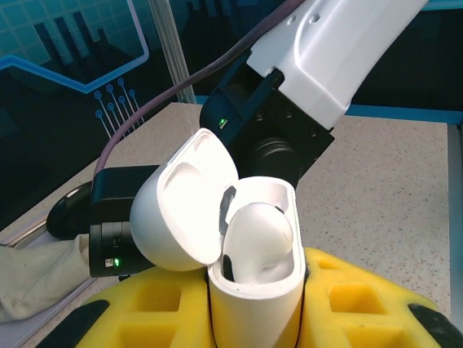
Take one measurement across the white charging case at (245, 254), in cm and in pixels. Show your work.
True size: about 4.4 cm
Endpoints: (169, 162), (294, 313)
Apparent size = sqrt((294 - 169)^2 + (313 - 162)^2) = 196 px
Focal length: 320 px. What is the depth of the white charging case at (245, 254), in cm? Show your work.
Distance = focal length * true size / apparent size = 320 * 4.4 / 196 = 7.2 cm
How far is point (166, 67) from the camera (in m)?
0.89
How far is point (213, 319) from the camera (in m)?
0.07
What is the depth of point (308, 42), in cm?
17.0
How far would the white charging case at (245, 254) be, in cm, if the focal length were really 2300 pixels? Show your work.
Distance = focal length * true size / apparent size = 2300 * 4.4 / 196 = 51.6 cm
